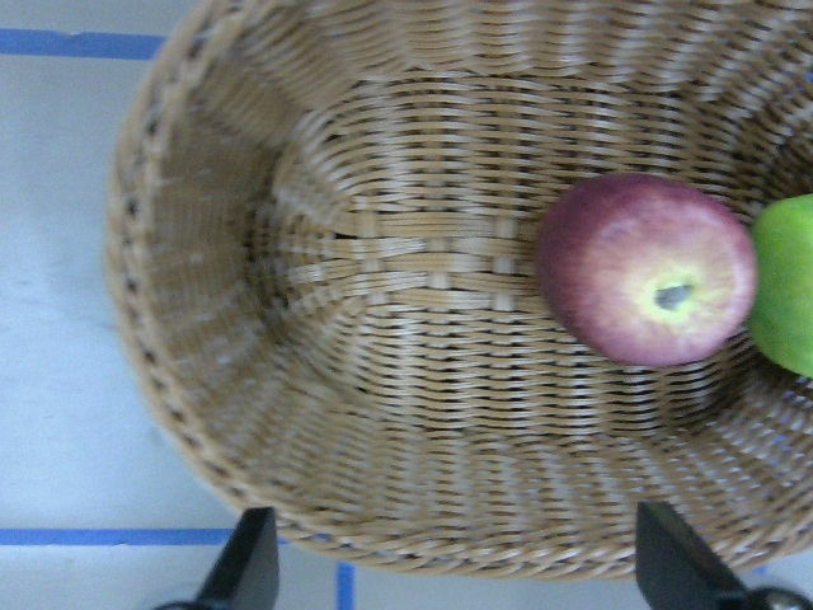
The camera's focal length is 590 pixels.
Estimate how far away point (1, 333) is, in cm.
26.8
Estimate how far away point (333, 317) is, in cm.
26.5
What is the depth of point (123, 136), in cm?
18.9
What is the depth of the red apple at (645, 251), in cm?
21.3
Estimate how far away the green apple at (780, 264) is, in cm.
24.1
